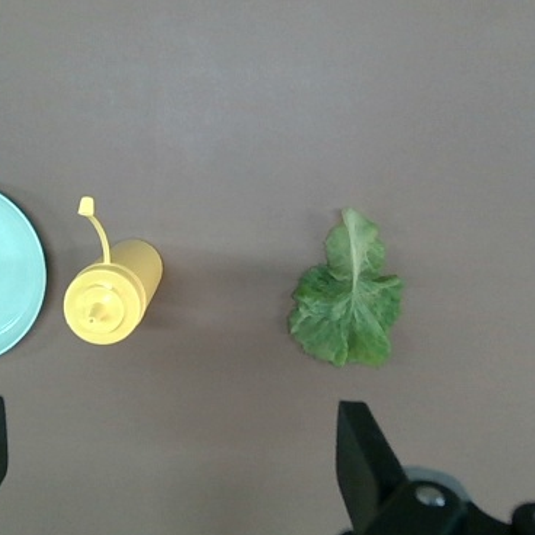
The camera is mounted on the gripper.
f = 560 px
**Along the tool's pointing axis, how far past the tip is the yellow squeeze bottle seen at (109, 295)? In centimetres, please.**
26.7

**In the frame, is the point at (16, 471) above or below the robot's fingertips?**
below

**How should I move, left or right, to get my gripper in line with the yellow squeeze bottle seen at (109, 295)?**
left

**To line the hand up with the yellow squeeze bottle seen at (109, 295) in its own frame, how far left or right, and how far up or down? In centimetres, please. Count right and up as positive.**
[-6.7, -3.7]

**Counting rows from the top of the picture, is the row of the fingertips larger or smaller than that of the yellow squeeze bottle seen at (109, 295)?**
larger

